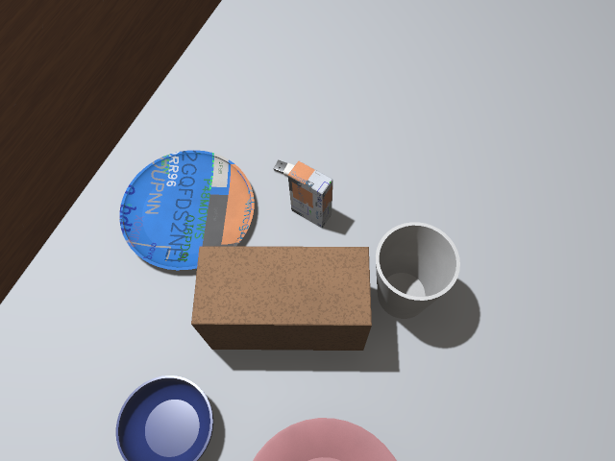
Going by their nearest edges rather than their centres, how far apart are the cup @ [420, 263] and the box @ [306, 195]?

2.8 inches.

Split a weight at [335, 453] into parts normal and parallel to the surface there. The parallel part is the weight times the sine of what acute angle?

29 deg.

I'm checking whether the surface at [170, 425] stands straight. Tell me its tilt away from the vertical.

90 deg.

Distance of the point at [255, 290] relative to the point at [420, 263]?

6.5 inches.

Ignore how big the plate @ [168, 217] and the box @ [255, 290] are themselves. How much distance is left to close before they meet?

0.6 inches.

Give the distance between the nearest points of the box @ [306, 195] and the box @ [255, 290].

2.3 inches.

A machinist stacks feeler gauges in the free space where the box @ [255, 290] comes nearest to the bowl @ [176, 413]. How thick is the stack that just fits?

1.4 inches.

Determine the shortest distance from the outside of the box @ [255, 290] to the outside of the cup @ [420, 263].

0.2 inches.

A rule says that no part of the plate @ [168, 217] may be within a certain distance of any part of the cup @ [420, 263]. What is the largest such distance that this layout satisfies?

5.4 inches.

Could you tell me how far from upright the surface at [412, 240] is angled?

7 deg.

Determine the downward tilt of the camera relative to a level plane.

65 deg.

